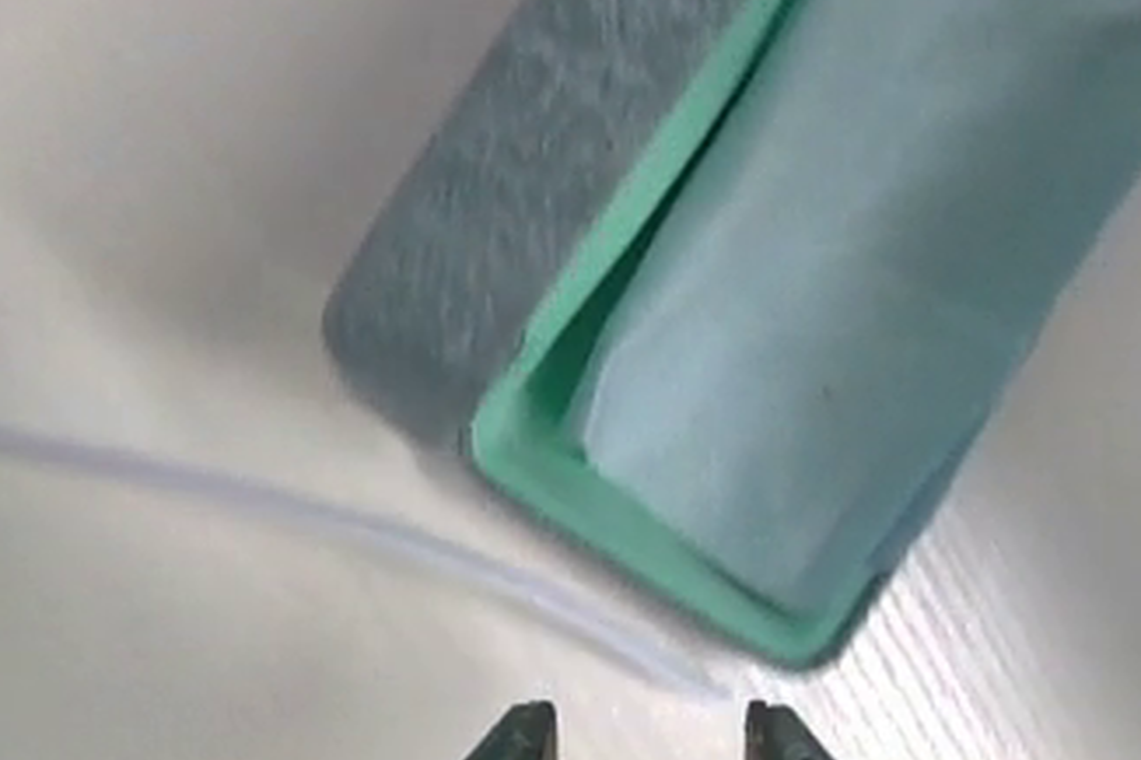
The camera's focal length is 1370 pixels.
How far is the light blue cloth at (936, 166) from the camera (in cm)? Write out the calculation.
Real size ≈ 5.9 cm
Endpoints: (765, 66), (1082, 252)
Size in pixels = √((1082 − 765)² + (252 − 66)²) = 368 px
Depth = focal length × real size / size in pixels = 1370 × 5.9 / 368 = 22.0 cm
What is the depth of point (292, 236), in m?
0.199
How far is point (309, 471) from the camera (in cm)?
20.1
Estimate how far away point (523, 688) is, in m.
0.210
